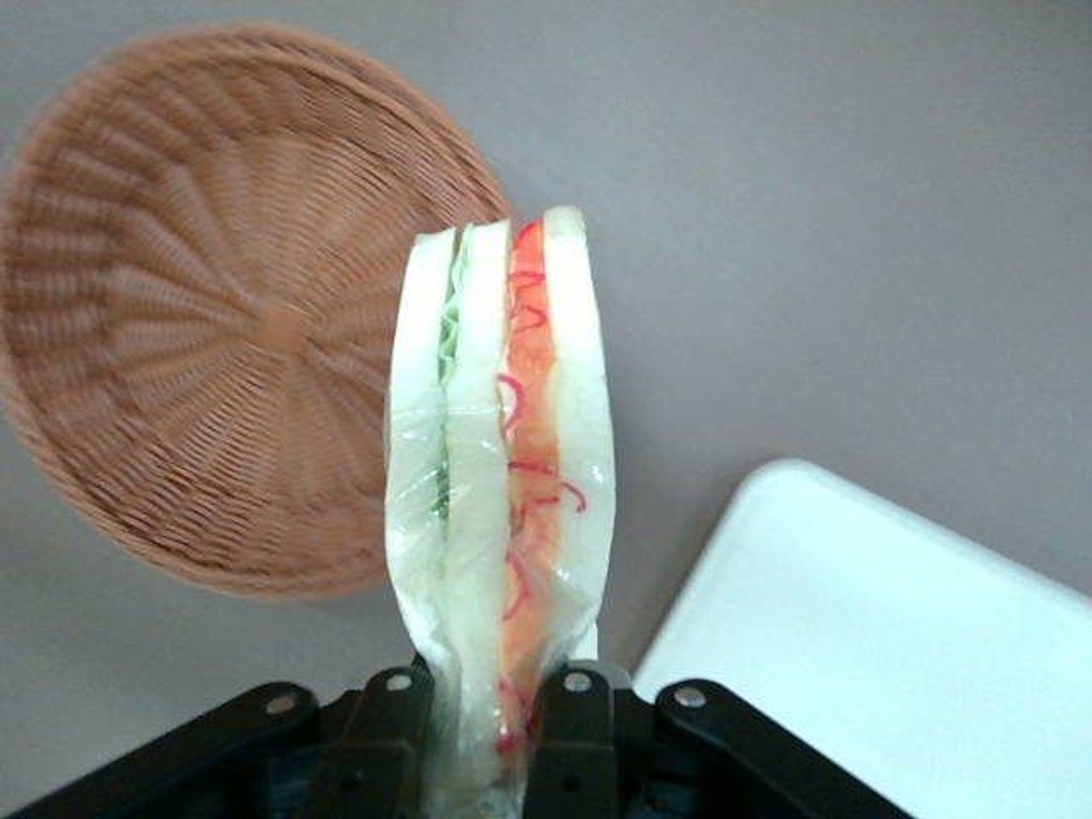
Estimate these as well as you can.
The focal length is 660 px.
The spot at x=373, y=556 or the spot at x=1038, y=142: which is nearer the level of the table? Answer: The spot at x=1038, y=142.
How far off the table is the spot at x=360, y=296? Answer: 1.6 centimeters.
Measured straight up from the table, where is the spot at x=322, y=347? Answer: 1.6 centimeters.
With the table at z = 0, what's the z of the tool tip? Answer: 24.2 centimeters.
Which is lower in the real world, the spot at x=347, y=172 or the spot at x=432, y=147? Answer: The spot at x=347, y=172.
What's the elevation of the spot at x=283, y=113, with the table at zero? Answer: 2.3 centimeters.
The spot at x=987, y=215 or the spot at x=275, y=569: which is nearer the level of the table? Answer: The spot at x=987, y=215.
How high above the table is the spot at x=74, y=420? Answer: 3.5 centimeters.
